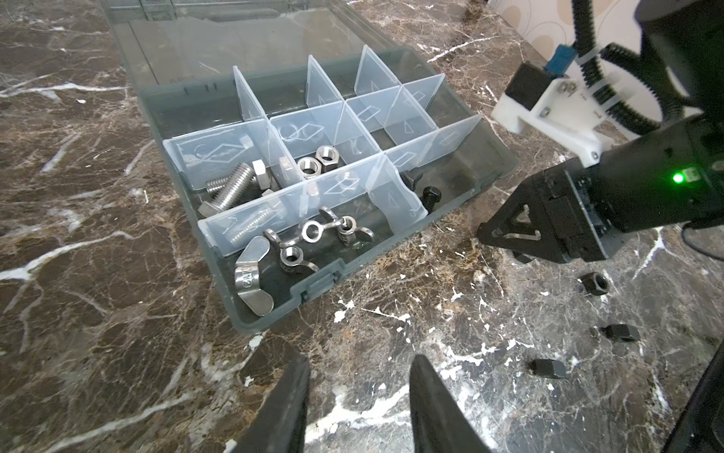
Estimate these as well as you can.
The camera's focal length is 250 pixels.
I need to center on the grey organiser box @ (245, 76). Shift left or right? left
Gripper needs to go left or right to reach the black screw @ (431, 192)? right
wrist view, how much up or down to line the jaws with the grey organiser box @ (245, 76) in cm? Round it. 10 cm up
How far ahead of the fingertips is the black screw @ (431, 192), measured along the gripper's pointing direction in cm? Round it. 19 cm
